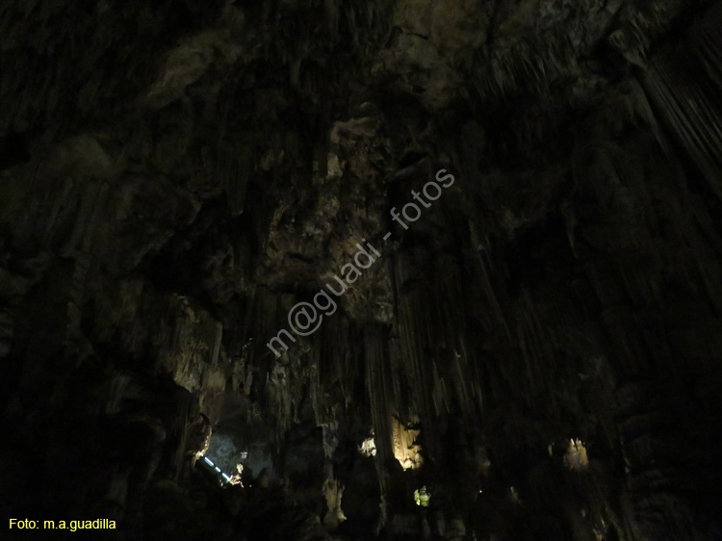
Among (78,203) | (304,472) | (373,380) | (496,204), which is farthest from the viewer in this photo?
(304,472)

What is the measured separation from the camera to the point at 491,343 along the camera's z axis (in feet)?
32.3

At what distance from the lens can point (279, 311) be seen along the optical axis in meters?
11.6

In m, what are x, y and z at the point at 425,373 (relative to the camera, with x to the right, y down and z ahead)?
(1.14, 1.84, 8.68)

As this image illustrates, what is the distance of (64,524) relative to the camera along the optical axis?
5.16m

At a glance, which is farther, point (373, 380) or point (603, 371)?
point (373, 380)

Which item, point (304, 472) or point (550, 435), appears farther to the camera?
point (304, 472)

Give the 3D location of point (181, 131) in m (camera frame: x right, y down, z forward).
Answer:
(-2.75, -2.13, 7.48)

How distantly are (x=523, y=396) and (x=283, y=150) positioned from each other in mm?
7087

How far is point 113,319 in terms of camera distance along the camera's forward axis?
741cm

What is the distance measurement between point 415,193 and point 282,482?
28.9 feet

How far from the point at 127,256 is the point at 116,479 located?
3.23 metres

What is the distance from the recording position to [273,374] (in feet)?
43.2

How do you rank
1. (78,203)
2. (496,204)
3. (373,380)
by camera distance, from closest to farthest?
(78,203) → (496,204) → (373,380)

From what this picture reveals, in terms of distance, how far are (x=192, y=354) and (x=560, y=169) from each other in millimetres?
7872

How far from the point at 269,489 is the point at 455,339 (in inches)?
221

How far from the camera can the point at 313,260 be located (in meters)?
11.2

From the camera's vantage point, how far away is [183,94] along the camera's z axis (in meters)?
7.24

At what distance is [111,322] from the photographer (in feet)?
24.2

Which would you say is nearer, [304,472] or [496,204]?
[496,204]

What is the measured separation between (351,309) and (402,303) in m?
3.40

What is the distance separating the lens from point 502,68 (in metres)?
7.63

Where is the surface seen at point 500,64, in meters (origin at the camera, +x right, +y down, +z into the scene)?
(2.15, -3.20, 7.57)
